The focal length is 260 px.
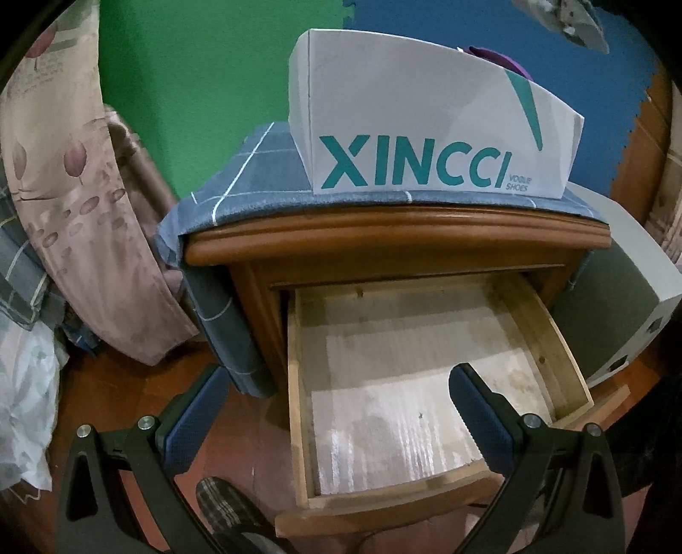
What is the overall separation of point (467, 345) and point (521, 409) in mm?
128

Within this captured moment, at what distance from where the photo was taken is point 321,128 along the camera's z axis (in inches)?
5.43

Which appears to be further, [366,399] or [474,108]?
[366,399]

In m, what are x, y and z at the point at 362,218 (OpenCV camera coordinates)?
(0.015, -0.045, 0.162)

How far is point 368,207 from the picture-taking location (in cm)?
16.3

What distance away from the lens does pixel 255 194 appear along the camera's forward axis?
0.548ft

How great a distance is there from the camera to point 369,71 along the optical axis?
4.51 inches

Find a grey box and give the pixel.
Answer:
(616, 307)

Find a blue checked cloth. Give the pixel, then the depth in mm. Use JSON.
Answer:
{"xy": [246, 187], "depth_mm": 181}

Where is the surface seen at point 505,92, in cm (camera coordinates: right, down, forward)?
(12.4, -14.7, 12.4)

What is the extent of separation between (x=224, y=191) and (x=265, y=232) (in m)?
0.059

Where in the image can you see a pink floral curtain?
[85,191]

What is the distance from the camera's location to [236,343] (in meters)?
0.266

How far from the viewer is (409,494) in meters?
0.164

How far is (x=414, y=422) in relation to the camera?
0.898 ft

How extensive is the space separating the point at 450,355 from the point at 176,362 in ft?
2.147

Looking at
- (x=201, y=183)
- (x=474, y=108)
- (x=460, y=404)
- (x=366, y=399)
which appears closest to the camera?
(x=460, y=404)

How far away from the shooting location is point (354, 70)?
11.3 cm

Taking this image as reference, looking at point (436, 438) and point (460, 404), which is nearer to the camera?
point (460, 404)

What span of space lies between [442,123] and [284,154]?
0.169m

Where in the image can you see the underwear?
(558, 16)
